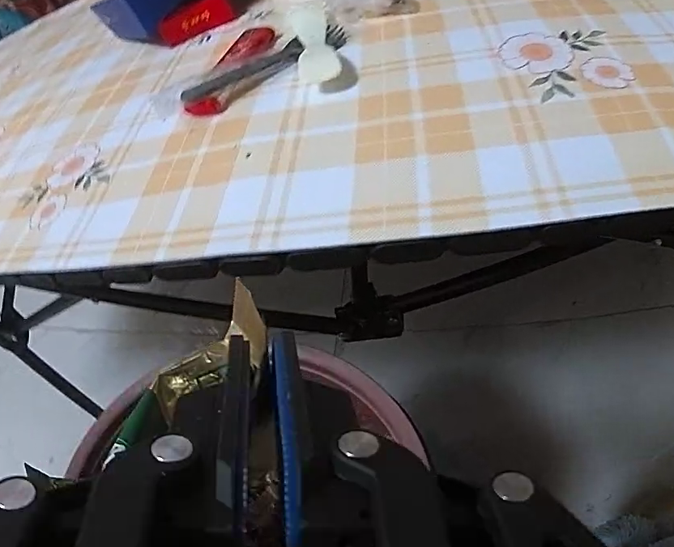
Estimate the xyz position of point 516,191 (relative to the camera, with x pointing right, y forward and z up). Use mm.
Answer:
(65, 169, 28)

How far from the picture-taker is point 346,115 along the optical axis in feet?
0.727

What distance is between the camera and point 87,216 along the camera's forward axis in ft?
0.748

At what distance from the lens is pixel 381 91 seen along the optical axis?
0.227m

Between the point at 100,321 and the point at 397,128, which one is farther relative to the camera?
the point at 100,321

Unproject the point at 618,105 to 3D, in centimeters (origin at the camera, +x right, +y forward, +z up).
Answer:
(12.3, 18.1, 6.7)

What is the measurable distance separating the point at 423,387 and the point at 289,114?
497 millimetres

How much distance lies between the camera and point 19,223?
0.244 m

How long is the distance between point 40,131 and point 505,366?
0.599 meters

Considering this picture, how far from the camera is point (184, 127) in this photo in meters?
0.254

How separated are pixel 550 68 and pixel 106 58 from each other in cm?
35.8

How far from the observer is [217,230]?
19.6 cm

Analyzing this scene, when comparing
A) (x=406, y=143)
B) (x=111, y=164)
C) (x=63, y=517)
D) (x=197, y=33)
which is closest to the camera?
(x=63, y=517)

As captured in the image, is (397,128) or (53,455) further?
(53,455)

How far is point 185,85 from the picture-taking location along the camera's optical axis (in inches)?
11.26

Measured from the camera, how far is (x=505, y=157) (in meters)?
0.180

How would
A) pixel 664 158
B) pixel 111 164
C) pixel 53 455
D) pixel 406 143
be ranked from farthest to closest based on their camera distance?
pixel 53 455 > pixel 111 164 > pixel 406 143 > pixel 664 158

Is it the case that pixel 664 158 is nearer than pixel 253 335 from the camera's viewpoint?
No

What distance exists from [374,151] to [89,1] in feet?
2.038

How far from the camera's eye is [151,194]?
22.4 centimetres

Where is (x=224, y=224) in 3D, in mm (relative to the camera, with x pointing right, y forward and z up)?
(-45, 197, 20)

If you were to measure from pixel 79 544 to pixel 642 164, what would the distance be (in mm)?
198

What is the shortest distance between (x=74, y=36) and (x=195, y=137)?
14.74 inches
